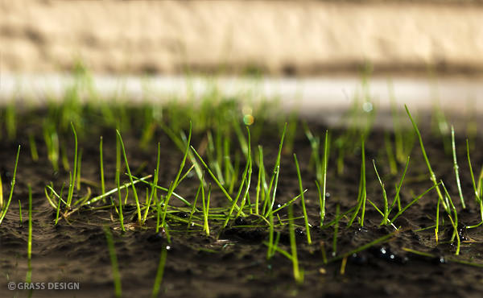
1. does the grass sprout at 303,201 exceed 10cm in distance from the camera
Return a boolean.
true
2. Given 11cm, is the spot at 68,233 nearer the camera than that? Return a boolean.
false
3. Straight-line distance, the spot at 72,213 to the grass sprout at 303,201?
8.7cm
4. Say the depth of the spot at 72,213.
28.2cm
5. For this image, determine the depth of the spot at 121,233.
26.3cm
6. If I drew a straight line from the spot at 121,233 to the spot at 249,219, how long would it be?
4.7cm
7. Does the spot at 249,219 lie beyond 16cm of the camera? Return a boolean.
true
